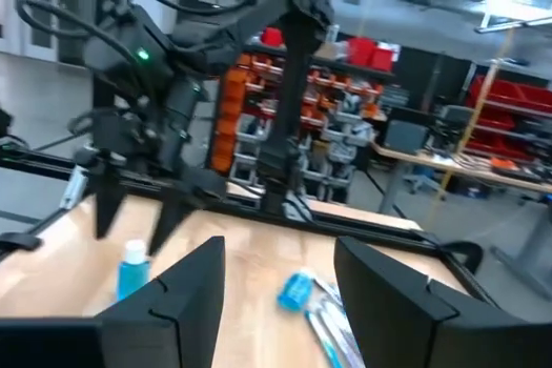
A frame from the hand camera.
From the fingertips, the distance to the blue bottle at (134, 267) comes to 31.5 cm.
You point straight at the toothbrush at (330, 351) after moving 8.9 cm to the right and 26.3 cm down.
Only counting the approach direction, the toothbrush at (330, 351) is forward of the fingertip plane by 21.2 cm.
Compared with the jaws, the white cap at (136, 246) is off to the left.
